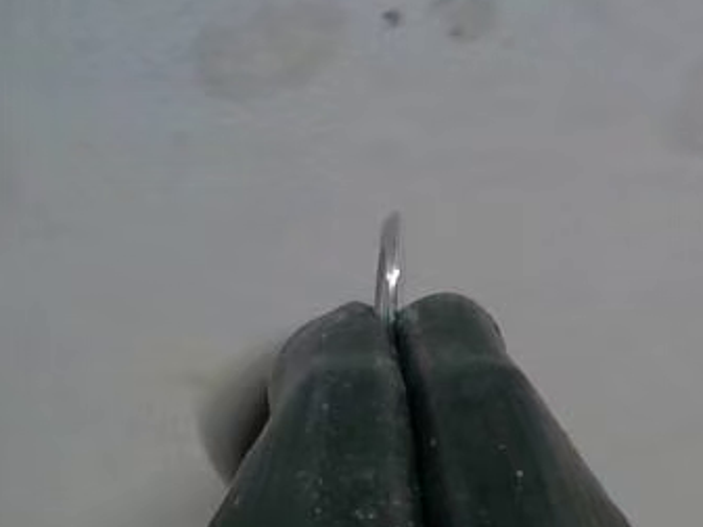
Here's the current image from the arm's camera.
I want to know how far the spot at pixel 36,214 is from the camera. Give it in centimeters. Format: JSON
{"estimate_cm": 42.3}

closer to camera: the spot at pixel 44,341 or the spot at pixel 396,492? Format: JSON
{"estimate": "spot at pixel 396,492"}

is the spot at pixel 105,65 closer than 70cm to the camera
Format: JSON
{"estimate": true}

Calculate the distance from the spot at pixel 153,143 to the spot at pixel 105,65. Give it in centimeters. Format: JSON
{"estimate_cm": 4.2}

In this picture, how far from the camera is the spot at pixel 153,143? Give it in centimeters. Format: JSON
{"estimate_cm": 41.6}

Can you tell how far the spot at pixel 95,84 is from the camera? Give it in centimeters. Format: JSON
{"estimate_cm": 40.2}

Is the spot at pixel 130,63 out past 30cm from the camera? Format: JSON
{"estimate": true}

